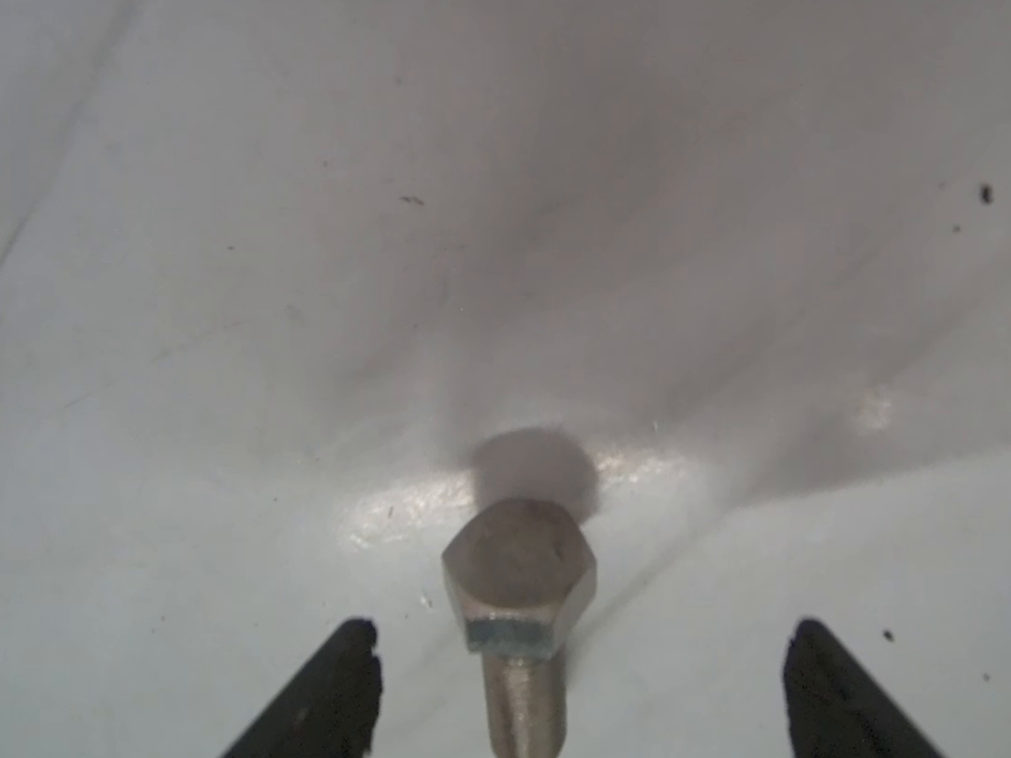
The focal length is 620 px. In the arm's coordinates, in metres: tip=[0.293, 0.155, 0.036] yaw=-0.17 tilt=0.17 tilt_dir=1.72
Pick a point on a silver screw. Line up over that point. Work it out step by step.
Silver screw: pixel (516, 560)
Spot straight below the gripper: (587, 614)
Error right in the image: about -0.012 m
Error up in the image: about 0.008 m
Image right, in the arm's axes = (cos(yaw), sin(yaw)) = (cos(-0.17), sin(-0.17)) = (0.986, -0.169)
Image up, in the arm's axes = (-sin(yaw), cos(yaw)) = (0.169, 0.986)
Move = error right * image right + error up * image up = -0.012 * (0.986, -0.169) + 0.008 * (0.169, 0.986) = (-0.010, 0.010) m
Target = tip + move = (0.293, 0.155) + (-0.010, 0.010) = (0.283, 0.165) m
Length of the move = sqrt((-0.010)^2 + 0.010^2) = 0.014 m
Lined up to begin with (within 0.02 m)? 0.014 < 0.02, so yes
